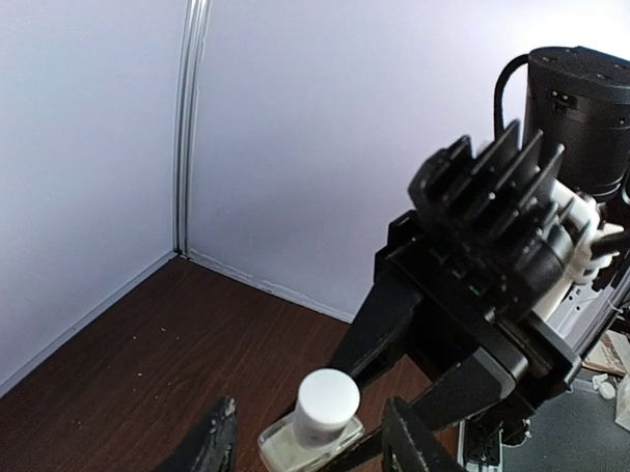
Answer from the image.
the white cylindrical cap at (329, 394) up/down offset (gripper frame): 0.017 m up
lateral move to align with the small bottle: 0.003 m to the right
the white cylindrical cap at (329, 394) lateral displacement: 0.005 m to the right
